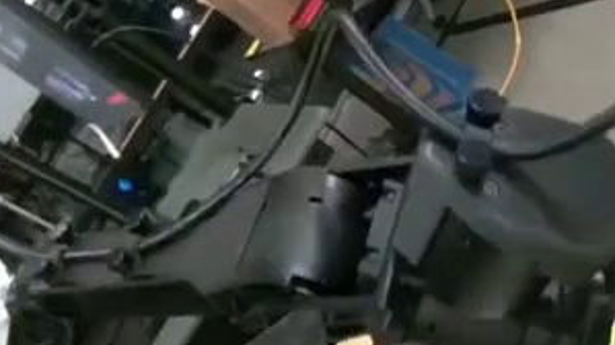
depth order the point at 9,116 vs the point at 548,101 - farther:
the point at 9,116
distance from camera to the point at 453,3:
3.5 meters
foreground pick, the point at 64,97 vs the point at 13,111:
the point at 64,97
